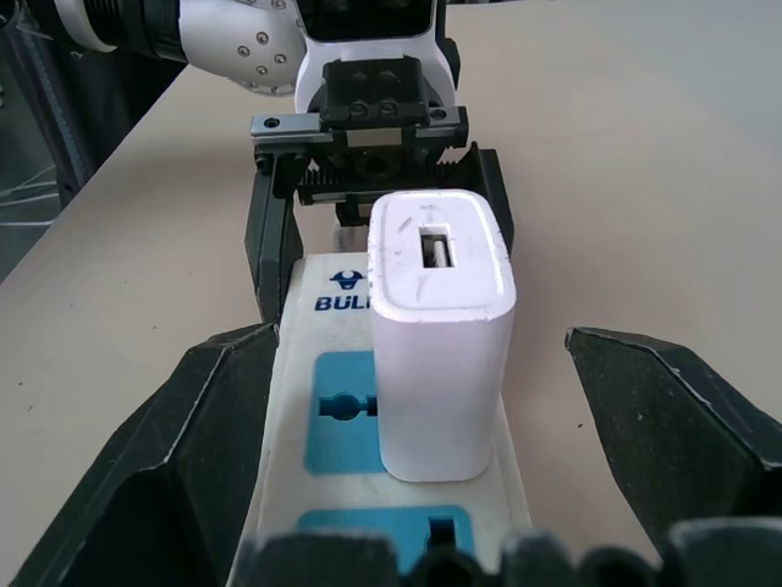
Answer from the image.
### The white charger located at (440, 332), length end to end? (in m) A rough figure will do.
I'd say 0.06 metres.

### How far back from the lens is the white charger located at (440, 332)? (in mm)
About 86 millimetres from the camera.

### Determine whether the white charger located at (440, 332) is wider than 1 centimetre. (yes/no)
Yes.

